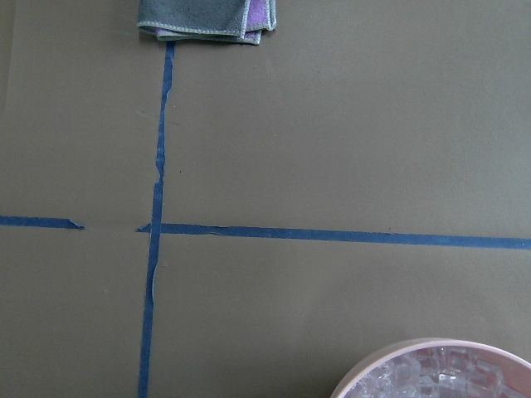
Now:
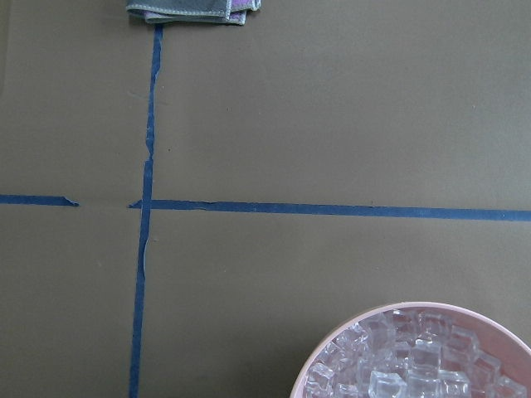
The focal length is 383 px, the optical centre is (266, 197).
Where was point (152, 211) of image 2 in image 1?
[161, 235]
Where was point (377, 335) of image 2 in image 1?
[402, 371]
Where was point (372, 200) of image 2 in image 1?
[390, 226]
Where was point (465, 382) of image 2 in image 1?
out of view
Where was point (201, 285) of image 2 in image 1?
[212, 313]
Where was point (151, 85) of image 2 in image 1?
[162, 105]
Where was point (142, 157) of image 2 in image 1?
[152, 179]
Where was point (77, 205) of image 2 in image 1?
[82, 228]
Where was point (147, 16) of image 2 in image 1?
[159, 33]
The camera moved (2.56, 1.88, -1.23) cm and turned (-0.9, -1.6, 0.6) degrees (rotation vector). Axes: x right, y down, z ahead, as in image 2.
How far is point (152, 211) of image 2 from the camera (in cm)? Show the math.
In image 1: (161, 235)
Lens distortion: small
With the camera's turn undone = (161, 235) rotated by (0.9, 1.6, -0.6) degrees = (173, 230)
Disparity in x = 173 - 152 = 21 px
Pixels from centre = 173 - 266 = -93 px
Depth = (focal length × move right - pixels from centre × move ahead) / disparity = (383 × 2.56 - (-93) × (-1.23)) / 21 = (980.48 - 114.39) / 21 = 866.09 / 21 = 41.2 cm
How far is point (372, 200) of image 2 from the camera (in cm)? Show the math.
In image 1: (390, 226)
Lens distortion: small
With the camera's turn undone = (390, 226) rotated by (0.9, 1.6, -0.6) degrees = (402, 219)
Disparity in x = 402 - 372 = 30 px
Pixels from centre = 402 - 266 = 136 px
Depth = (focal length × move right - pixels from centre × move ahead) / disparity = (383 × 2.56 - 136 × (-1.23)) / 30 = (980.48 - (-167.28)) / 30 = 1147.76 / 30 = 38.3 cm
